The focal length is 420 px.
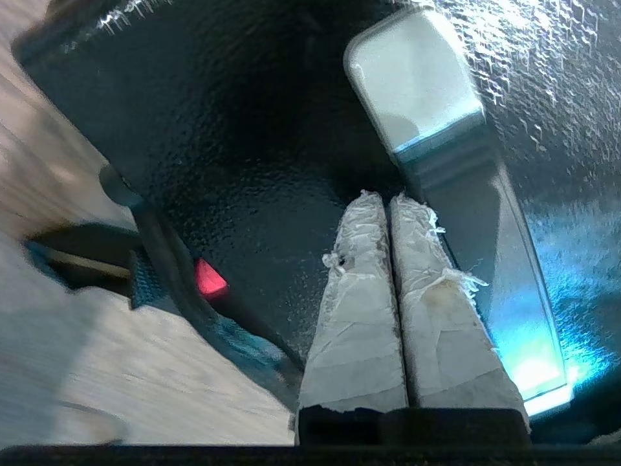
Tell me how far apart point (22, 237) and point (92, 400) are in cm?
19.4

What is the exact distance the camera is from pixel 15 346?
1.199 ft

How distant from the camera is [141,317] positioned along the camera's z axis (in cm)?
35.5

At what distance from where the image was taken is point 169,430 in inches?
17.84

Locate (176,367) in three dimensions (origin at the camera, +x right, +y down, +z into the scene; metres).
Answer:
(-0.121, 0.122, 0.392)

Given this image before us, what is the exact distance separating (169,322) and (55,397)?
15.0 centimetres

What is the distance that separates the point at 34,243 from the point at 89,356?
122 mm

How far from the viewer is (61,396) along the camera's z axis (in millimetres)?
409

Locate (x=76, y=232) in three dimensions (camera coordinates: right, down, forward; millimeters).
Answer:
(-160, 0, 303)

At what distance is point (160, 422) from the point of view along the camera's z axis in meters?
0.444

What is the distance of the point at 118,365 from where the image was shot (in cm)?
38.6

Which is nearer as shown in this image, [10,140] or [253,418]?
[10,140]

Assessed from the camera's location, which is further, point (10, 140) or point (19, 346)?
point (19, 346)

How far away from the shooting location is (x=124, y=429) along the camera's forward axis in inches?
17.67

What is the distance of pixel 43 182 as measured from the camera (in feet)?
0.920

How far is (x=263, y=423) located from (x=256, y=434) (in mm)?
24
